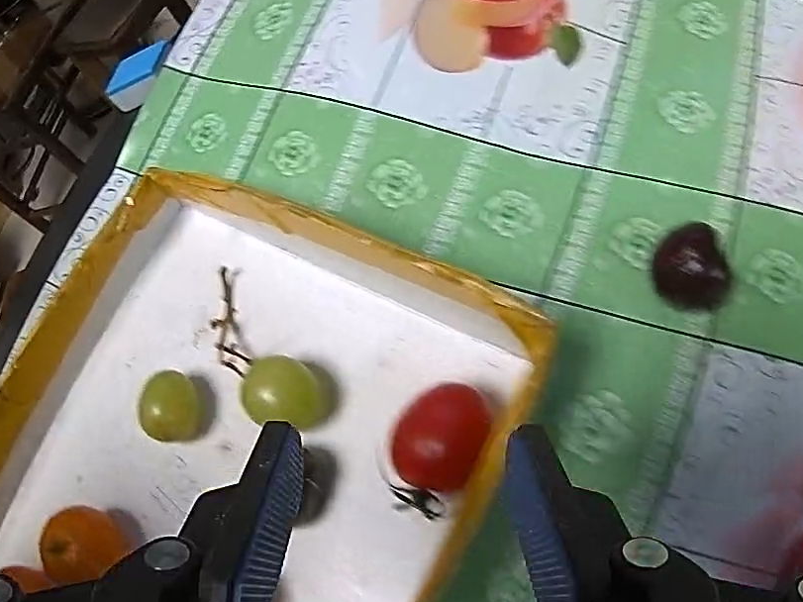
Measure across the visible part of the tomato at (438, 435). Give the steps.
Actual span ≈ 3.3 cm
Edge pixels: (415, 487), (463, 383)
Span in the image = √((463 − 415)² + (487 − 383)²) = 115 px
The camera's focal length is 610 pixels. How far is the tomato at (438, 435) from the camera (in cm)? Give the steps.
Depth = focal length × actual span ÷ span in the image = 610 × 3.3 ÷ 115 = 17.5 cm
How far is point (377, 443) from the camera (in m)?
0.200
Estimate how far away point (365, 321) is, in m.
0.220
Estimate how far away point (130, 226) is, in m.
0.247
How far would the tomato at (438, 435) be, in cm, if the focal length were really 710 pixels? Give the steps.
Depth = focal length × actual span ÷ span in the image = 710 × 3.3 ÷ 115 = 20.4 cm
